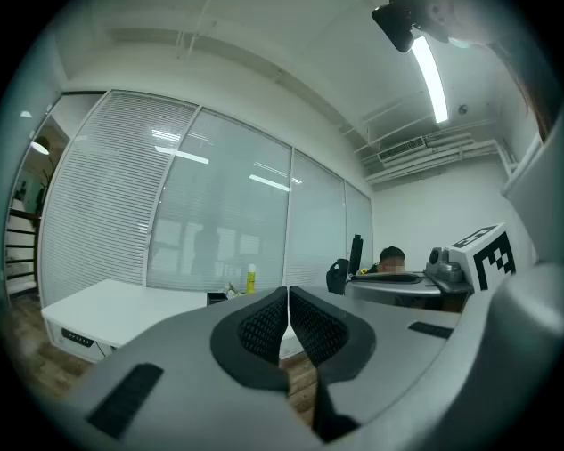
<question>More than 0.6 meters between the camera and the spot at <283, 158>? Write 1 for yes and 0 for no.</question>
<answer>1</answer>
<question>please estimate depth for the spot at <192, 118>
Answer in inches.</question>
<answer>approximately 34.6 inches</answer>
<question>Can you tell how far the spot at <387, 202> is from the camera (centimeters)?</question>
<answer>approximately 245.8 centimeters</answer>
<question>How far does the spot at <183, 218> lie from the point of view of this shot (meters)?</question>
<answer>approximately 0.833 meters</answer>
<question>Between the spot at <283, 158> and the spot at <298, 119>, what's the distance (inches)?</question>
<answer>approximately 34.3 inches</answer>
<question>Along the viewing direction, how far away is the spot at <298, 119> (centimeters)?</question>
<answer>approximately 166.2 centimeters</answer>
